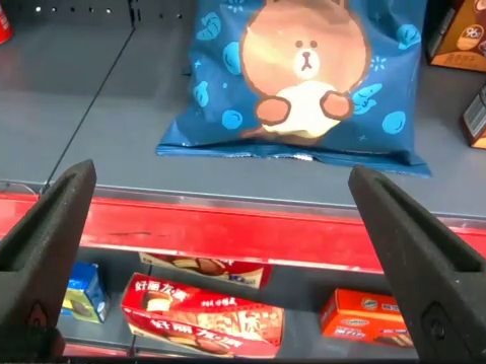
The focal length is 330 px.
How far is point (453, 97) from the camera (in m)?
0.31
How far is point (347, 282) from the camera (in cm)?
58.5
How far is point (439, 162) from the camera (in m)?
0.26
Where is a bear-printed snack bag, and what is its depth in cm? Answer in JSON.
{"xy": [305, 64], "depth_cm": 20.4}
